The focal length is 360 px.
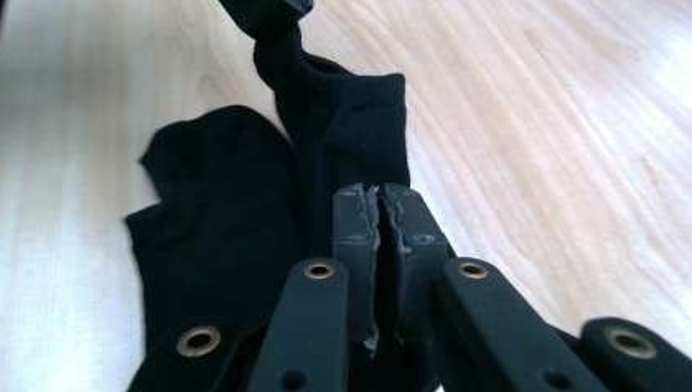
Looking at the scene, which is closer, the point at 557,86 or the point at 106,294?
the point at 106,294

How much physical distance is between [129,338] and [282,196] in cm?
8.7

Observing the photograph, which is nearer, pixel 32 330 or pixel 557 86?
pixel 32 330

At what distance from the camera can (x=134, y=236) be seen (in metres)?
0.169

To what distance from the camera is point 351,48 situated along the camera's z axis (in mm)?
239

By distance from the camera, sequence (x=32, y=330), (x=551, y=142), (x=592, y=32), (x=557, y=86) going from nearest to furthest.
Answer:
(x=32, y=330) → (x=551, y=142) → (x=557, y=86) → (x=592, y=32)

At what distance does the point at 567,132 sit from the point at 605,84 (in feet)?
0.181

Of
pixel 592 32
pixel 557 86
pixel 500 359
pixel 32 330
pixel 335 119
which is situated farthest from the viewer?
pixel 592 32

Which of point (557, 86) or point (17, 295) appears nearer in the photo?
point (17, 295)

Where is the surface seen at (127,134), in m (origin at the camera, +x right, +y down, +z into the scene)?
(-0.123, -0.035, 0.200)

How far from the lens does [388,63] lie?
0.764 feet

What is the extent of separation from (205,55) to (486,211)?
0.651ft

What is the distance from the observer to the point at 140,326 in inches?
5.86

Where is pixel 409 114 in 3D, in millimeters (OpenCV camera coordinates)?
(37, -48, 211)

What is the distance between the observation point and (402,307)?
0.078 m

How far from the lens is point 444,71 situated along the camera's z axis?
0.231 m

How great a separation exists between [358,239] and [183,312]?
10.1 cm

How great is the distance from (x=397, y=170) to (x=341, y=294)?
0.164ft

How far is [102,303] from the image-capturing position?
6.05 inches

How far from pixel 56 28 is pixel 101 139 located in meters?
0.112

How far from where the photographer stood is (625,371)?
5.0cm

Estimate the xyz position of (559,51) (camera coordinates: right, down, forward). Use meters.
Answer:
(0.146, -0.099, 0.244)

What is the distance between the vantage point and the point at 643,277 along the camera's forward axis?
166 millimetres
